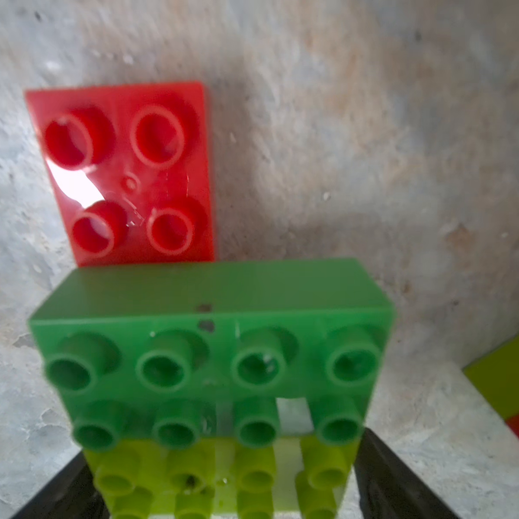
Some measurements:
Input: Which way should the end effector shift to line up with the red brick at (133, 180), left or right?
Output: left
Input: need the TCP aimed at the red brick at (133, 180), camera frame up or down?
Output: up
